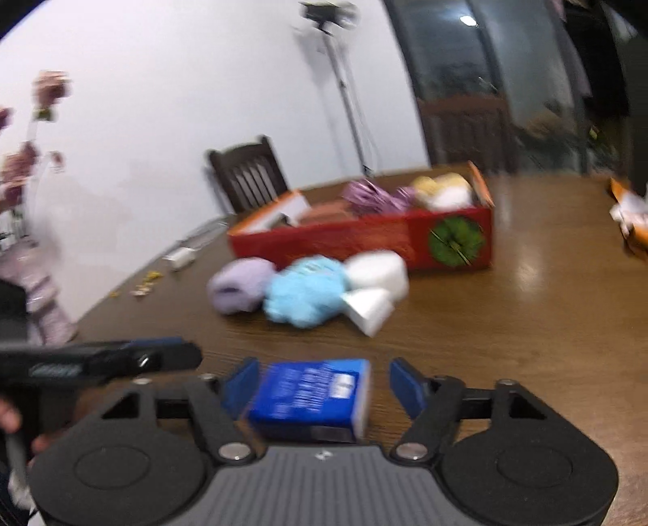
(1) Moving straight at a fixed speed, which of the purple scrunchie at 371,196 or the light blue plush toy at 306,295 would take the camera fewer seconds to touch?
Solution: the light blue plush toy
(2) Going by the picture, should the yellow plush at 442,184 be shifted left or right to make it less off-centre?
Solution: left
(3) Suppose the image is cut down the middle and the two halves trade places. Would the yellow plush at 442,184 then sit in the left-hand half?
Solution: yes
